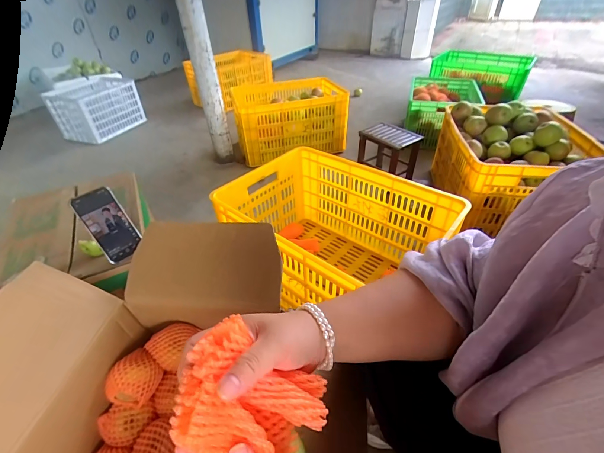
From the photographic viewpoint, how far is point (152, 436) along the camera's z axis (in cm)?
47.4

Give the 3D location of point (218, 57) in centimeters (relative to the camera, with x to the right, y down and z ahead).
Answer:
(-69.6, -139.9, 246.5)

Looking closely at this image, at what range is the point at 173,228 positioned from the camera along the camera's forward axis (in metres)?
0.56

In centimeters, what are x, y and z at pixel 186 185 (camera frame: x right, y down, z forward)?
(-60.1, -21.6, 154.7)

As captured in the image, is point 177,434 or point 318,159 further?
point 318,159

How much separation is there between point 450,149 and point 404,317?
116.4 centimetres

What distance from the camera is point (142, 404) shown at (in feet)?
1.63

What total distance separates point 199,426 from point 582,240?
11.13 inches

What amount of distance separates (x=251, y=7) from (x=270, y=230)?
1.92m

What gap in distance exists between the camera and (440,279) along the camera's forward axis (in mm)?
314

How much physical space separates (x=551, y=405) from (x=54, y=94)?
2.45m

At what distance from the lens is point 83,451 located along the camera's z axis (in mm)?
463

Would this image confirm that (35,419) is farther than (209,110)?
No

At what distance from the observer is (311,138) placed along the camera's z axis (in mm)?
1650

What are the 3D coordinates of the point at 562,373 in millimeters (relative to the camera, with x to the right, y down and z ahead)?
(170, 97, 194)

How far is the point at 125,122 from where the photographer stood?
1.99 meters

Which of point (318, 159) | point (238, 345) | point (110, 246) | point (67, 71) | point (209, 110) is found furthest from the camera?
point (67, 71)

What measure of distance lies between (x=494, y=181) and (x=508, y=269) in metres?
0.87

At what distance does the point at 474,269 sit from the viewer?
313 millimetres

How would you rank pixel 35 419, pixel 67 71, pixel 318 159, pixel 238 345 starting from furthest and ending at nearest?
pixel 67 71 > pixel 318 159 > pixel 35 419 > pixel 238 345

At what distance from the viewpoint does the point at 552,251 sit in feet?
0.70

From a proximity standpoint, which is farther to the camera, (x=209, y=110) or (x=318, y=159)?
(x=209, y=110)

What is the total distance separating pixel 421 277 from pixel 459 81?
2.56m
